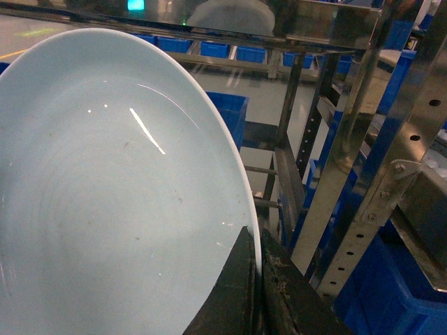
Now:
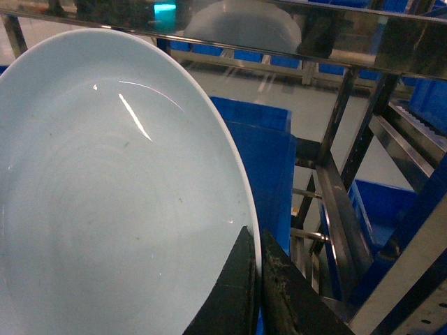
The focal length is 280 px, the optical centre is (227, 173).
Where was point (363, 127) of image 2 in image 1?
[312, 109]
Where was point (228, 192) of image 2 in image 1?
moved
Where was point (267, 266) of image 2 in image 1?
on the gripper
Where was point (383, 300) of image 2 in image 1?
[310, 235]
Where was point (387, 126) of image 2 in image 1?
[331, 106]
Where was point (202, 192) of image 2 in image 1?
moved
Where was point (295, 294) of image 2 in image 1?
on the gripper
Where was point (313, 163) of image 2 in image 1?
[272, 145]
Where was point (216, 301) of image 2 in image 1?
on the gripper
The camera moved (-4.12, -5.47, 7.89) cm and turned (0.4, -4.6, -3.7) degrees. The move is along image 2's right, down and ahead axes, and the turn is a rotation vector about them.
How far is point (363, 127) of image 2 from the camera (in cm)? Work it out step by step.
In image 1: (312, 109)
Lens distortion: small
With the camera's turn undone = (312, 109) rotated by (-0.4, 4.6, 3.7) degrees = (341, 116)
Parallax in x = 341 - 363 = -22 px
Pixels from centre = 341 - 227 = 114 px
Depth = (focal length * move right - pixels from centre * move ahead) / parallax = (280 * (-4.12) - 114 * 7.89) / (-22) = (-1153.6 - 899.46) / (-22) = -2053.06 / (-22) = 93.3 cm
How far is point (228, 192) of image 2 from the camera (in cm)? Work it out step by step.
In image 1: it moved, so can't triangulate
Estimated depth ~ 9.7 cm
